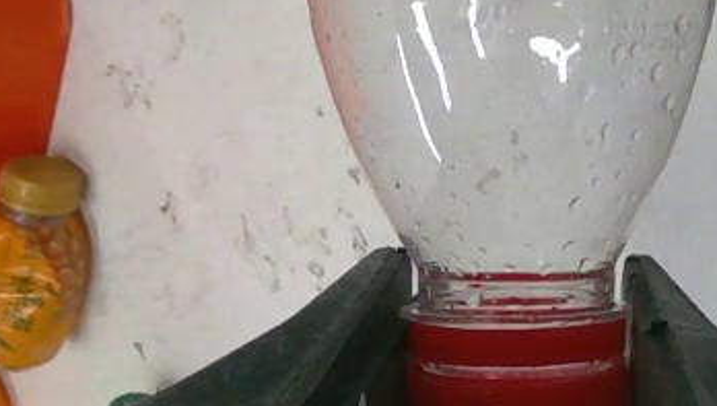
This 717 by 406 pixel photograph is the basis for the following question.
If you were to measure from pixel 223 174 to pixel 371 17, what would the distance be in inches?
14.33

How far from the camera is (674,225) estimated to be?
0.309 metres

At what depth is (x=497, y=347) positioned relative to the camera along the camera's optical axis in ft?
0.369

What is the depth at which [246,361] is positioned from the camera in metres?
0.102

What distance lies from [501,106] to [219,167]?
371 millimetres

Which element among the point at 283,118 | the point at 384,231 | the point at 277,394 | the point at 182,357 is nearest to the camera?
the point at 277,394

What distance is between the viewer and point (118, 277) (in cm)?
54.6

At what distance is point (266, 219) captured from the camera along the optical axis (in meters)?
0.454

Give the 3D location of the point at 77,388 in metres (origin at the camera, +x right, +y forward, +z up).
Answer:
(-0.169, 0.602, -0.114)

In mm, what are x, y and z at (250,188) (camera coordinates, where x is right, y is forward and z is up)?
(-50, 457, 7)

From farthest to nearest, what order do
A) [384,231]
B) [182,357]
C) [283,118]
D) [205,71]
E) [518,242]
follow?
[182,357] → [205,71] → [283,118] → [384,231] → [518,242]

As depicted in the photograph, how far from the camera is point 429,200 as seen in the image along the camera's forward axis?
0.382ft

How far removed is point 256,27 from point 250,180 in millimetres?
75

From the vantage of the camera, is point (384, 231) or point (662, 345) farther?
point (384, 231)

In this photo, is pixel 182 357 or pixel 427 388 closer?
pixel 427 388

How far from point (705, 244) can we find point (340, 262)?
7.05 inches

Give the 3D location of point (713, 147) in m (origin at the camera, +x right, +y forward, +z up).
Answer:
(0.123, 0.293, 0.019)

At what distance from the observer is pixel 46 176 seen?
530mm

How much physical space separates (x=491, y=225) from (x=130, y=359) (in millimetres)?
474

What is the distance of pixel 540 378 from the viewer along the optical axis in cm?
11.1

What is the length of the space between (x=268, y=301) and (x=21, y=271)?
155 millimetres

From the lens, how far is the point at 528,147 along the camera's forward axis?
0.109 metres
